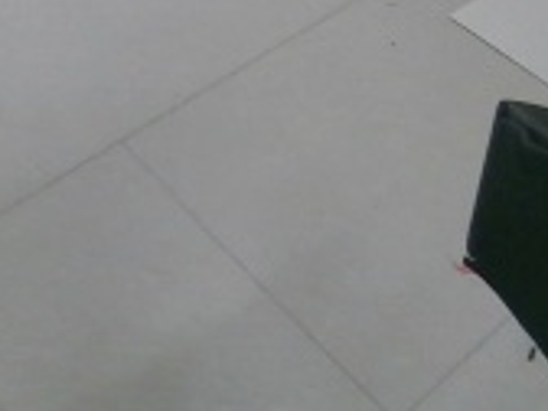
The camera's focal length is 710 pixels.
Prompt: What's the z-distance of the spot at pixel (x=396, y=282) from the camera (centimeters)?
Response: Approximately 16.5 cm.

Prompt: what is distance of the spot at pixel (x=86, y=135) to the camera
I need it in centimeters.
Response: Approximately 17.8 cm.

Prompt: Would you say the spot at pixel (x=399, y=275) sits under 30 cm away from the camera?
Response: Yes.

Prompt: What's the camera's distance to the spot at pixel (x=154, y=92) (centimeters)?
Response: Approximately 18.9 cm.

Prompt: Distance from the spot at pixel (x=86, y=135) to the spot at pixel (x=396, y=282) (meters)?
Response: Approximately 0.084 m.

